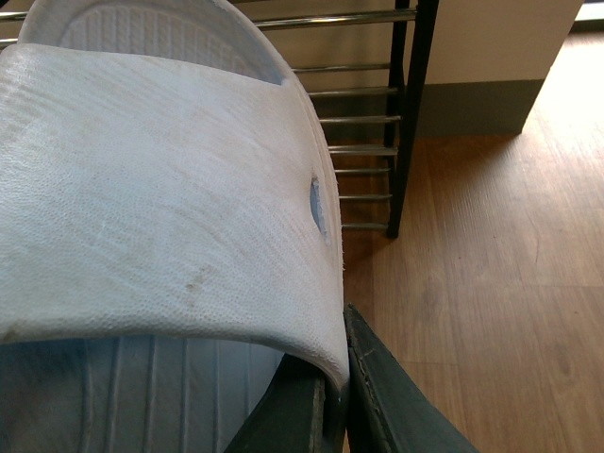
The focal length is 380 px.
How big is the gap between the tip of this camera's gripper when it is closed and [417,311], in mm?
505

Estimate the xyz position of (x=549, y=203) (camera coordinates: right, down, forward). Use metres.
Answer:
(0.432, -0.048, 0.650)

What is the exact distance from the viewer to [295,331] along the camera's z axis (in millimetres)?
65

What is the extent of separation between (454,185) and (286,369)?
0.691m

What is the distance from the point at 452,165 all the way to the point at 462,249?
7.31 inches

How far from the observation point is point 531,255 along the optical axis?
0.599 meters

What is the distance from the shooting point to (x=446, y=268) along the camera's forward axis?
1.968 feet

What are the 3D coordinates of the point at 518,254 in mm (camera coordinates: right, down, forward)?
(349, 38, 602)

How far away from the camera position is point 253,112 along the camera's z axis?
82 mm

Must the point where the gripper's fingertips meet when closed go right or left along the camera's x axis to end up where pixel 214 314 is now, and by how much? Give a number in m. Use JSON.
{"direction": "left", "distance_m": 0.021}

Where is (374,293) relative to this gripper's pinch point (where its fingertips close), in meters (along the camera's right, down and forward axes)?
(0.105, 0.076, 0.491)

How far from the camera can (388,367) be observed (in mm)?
72

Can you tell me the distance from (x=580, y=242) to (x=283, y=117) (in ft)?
2.266

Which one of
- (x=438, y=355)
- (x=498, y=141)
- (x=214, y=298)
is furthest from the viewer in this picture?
(x=498, y=141)

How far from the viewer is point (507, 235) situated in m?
0.622

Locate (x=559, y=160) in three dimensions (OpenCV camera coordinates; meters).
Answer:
(0.485, -0.132, 0.702)

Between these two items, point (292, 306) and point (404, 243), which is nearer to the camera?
point (292, 306)

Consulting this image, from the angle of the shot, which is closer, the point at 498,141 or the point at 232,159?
the point at 232,159

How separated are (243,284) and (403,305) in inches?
21.60

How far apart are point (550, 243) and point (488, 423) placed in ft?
1.012

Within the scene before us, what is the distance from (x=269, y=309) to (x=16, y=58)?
6.9cm

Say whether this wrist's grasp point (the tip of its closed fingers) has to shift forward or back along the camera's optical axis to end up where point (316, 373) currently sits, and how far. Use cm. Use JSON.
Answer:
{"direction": "back", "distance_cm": 3.3}

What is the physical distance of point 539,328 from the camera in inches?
21.14

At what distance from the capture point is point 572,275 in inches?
22.69

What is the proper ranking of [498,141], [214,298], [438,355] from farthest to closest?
[498,141] > [438,355] > [214,298]

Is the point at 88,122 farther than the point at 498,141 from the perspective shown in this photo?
No

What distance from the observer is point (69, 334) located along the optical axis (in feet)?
0.182
